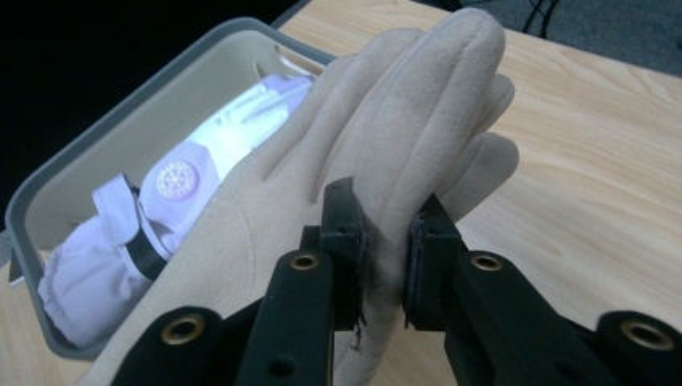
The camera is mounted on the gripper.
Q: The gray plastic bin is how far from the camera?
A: 30.0 centimetres.
